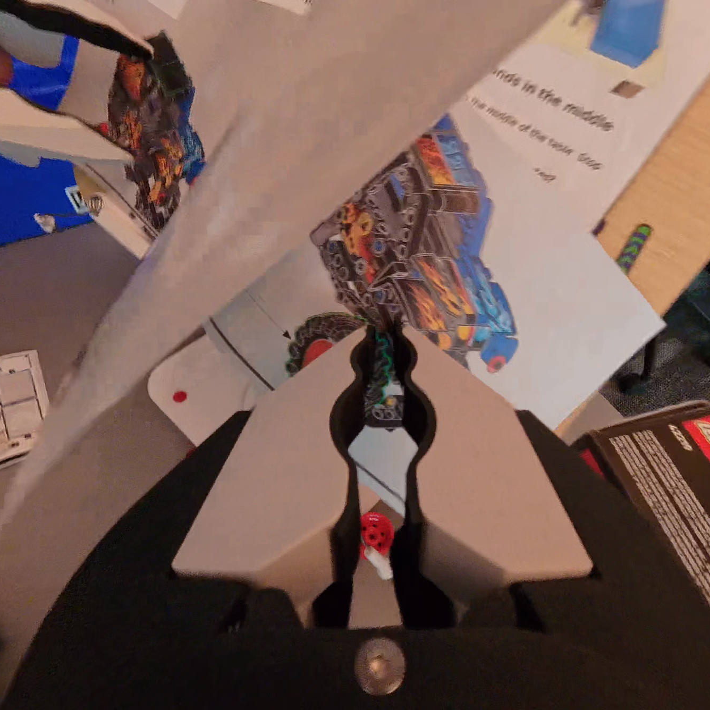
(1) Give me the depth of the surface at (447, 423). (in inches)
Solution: 3.5 inches
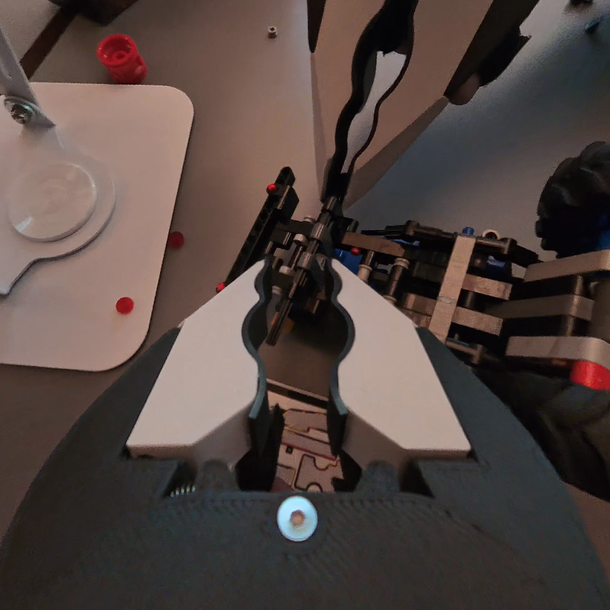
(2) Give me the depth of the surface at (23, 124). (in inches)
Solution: 9.0 inches
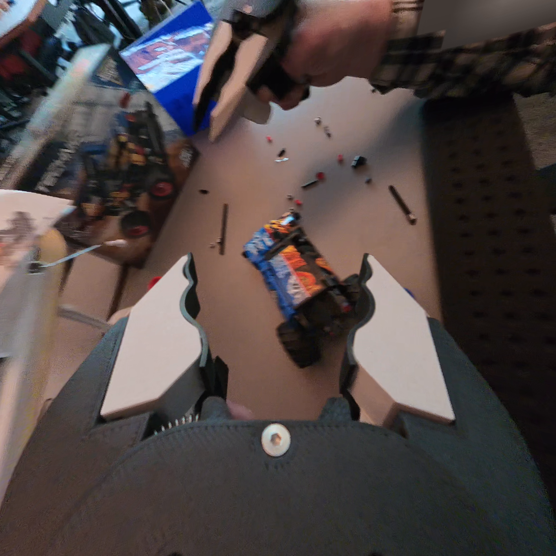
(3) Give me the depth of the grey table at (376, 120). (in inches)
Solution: 14.0 inches
